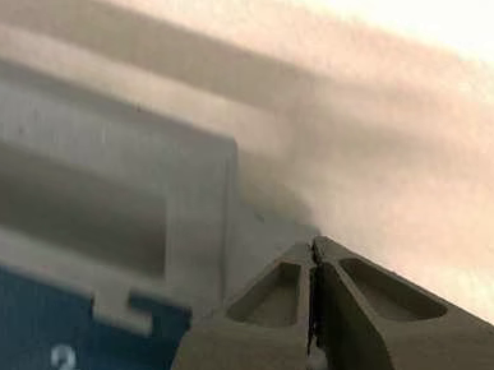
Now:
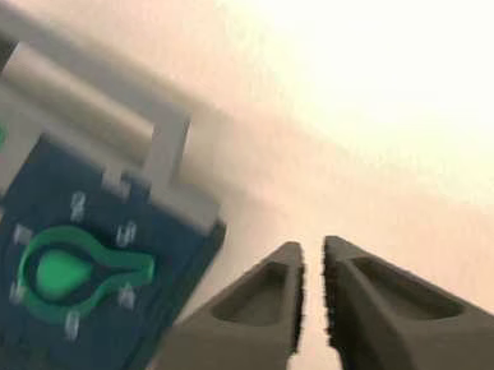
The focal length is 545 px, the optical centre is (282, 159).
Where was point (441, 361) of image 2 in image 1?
on the gripper
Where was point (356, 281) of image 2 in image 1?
on the gripper
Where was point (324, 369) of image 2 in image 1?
out of view
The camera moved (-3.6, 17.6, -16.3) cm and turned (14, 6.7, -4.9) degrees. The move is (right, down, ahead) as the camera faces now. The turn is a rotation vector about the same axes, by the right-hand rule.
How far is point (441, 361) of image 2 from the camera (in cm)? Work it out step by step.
In image 1: it moves with the camera, so can't triangulate
Estimated depth ≈ 7.5 cm
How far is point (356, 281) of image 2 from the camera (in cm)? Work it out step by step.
In image 1: it moves with the camera, so can't triangulate
Estimated depth ≈ 10.5 cm
